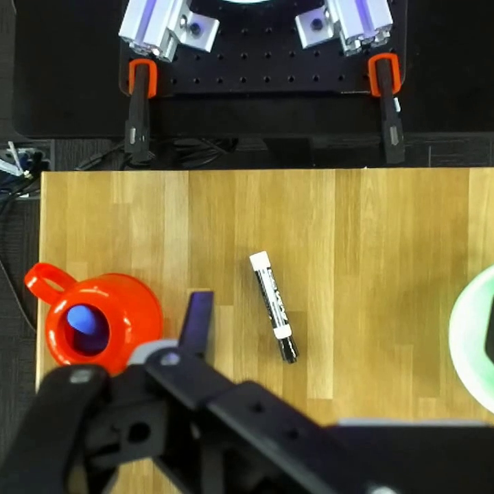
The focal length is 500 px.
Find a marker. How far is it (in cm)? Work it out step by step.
Location: (259, 258)
Edge pixels: (257, 253), (293, 362)
Size in the image = √((293 − 257)² + (362 − 253)²) = 115 px
Real size ≈ 12.0 cm
Depth = focal length × real size / size in the image = 500 × 12.0 / 115 = 52.2 cm
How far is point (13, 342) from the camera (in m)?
1.403
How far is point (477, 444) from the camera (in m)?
0.091
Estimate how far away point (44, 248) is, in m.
0.580
